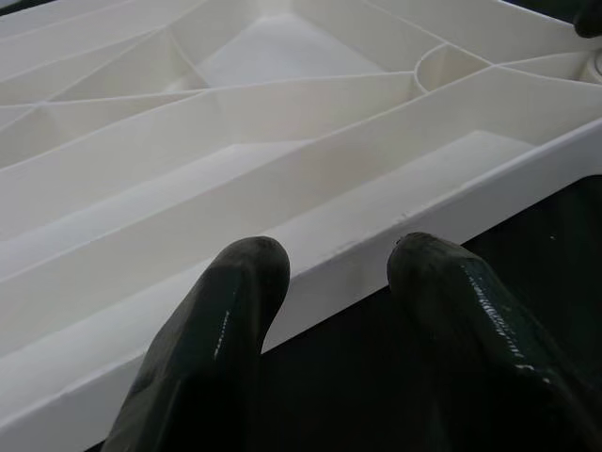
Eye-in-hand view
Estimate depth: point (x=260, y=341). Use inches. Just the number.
2.9
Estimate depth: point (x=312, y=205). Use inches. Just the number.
6.4
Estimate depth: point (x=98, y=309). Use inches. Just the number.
5.6
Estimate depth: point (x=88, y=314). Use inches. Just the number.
5.6
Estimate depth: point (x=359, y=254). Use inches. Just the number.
4.2
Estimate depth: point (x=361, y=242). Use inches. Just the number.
4.1
